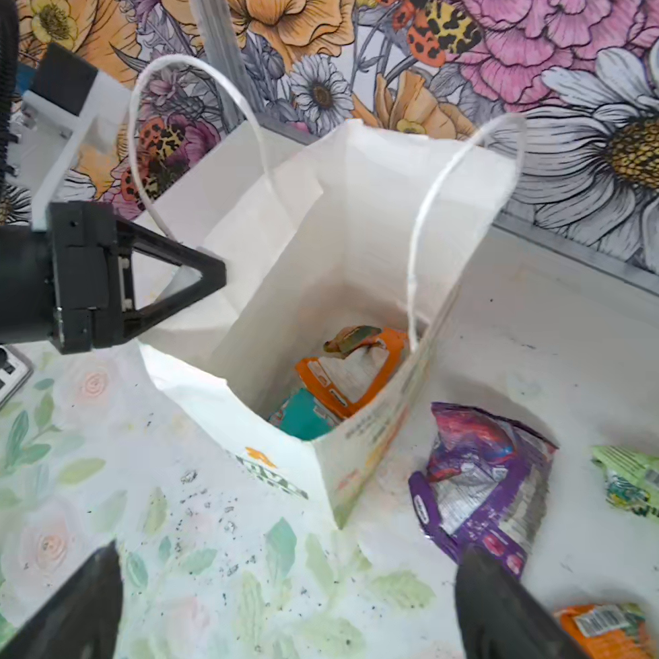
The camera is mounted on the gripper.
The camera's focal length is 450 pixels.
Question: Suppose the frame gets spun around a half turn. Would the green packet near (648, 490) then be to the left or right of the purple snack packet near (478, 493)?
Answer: Left

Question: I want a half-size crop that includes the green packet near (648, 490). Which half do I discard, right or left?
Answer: Left

